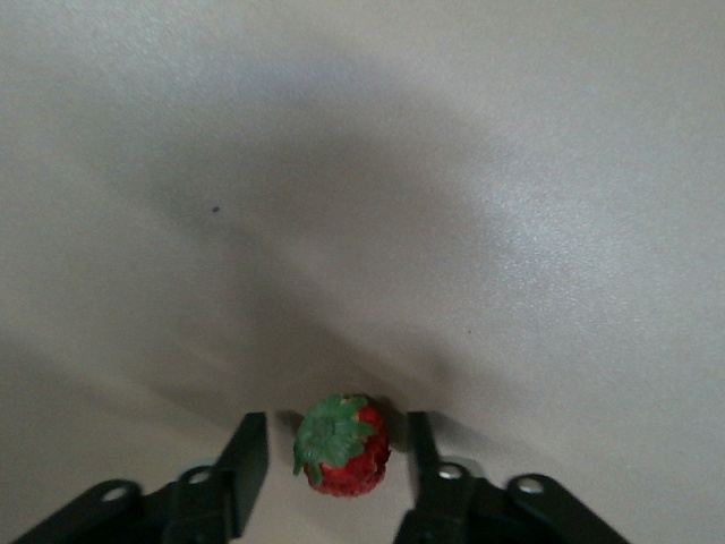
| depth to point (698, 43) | 12.6 cm |
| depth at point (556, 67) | 13.1 cm |
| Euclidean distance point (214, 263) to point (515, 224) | 10.2 cm |
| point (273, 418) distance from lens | 16.1 cm |
